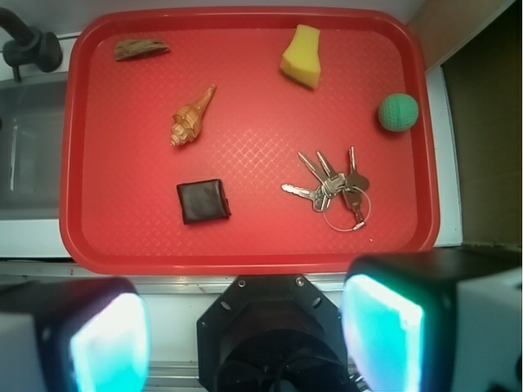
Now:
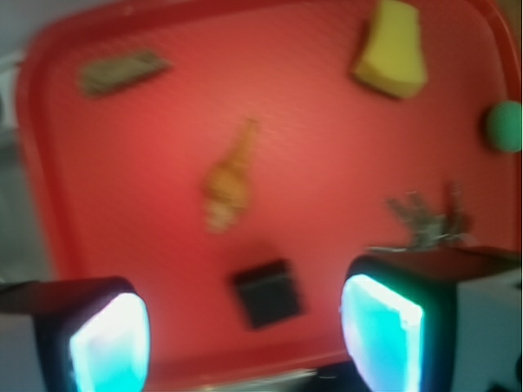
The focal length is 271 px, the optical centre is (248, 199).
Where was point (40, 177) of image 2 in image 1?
[71, 99]
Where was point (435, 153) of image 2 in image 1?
[338, 127]
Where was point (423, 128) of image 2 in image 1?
[330, 110]
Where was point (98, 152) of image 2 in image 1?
[112, 91]
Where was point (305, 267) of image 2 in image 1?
[233, 191]
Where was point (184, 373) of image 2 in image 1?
[125, 258]
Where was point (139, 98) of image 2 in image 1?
[146, 65]
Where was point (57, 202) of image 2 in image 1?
[76, 117]
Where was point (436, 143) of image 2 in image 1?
[339, 121]
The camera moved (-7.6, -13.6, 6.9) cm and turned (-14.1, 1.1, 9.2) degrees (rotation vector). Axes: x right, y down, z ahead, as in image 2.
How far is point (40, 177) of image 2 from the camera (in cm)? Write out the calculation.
Match in image 1: (71, 99)
Lens distortion: too large to triangulate
Estimated depth ≈ 19.7 cm
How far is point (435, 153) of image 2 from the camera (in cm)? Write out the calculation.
Match in image 1: (338, 127)
Lens distortion: too large to triangulate
Estimated depth ≈ 21.6 cm
